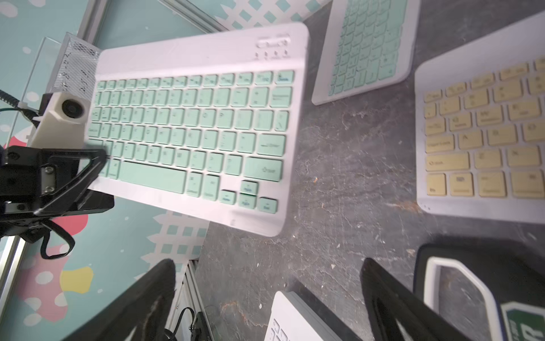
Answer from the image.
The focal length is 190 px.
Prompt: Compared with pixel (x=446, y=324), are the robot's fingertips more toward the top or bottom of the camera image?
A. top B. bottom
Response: A

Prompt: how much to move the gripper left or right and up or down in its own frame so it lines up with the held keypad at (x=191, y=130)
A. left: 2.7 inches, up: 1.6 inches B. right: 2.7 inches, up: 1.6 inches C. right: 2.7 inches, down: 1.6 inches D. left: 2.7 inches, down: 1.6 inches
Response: A

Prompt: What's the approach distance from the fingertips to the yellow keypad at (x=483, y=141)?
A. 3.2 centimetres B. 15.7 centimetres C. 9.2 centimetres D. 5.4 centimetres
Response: C

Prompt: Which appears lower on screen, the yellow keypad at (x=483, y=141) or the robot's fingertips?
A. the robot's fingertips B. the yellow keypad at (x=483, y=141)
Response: A

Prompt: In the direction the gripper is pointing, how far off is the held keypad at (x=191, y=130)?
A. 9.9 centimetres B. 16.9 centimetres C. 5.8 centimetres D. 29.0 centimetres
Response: A

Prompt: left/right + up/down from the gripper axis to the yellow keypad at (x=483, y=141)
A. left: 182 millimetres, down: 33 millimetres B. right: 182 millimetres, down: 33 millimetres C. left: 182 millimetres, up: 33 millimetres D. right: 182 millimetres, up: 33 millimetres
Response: D

